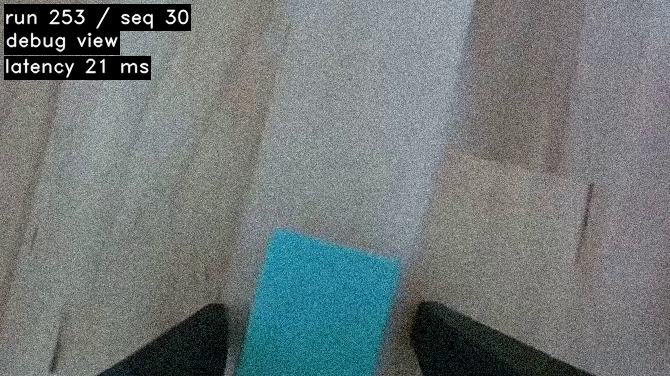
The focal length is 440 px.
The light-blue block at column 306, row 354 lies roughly 36 mm from the fingertips.
